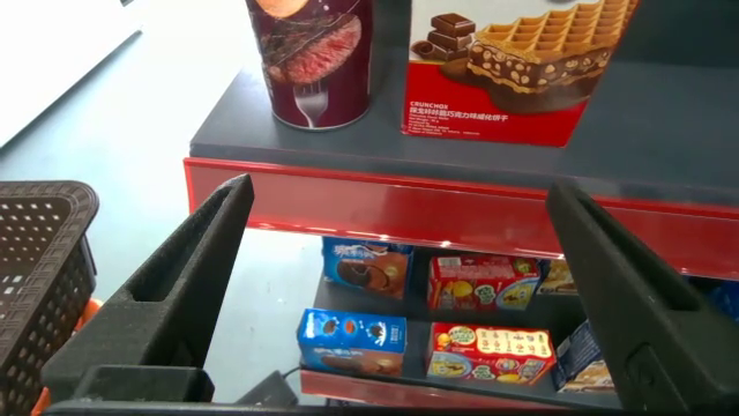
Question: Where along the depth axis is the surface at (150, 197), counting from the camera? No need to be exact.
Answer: 53 inches

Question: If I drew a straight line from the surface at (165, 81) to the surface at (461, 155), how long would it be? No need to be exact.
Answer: 76 inches

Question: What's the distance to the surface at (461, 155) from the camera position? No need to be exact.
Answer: 9 inches

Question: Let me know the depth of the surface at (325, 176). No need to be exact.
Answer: 8 inches

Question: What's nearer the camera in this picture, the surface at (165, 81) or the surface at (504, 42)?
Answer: The surface at (504, 42)

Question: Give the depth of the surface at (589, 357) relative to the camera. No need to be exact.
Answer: 17 inches

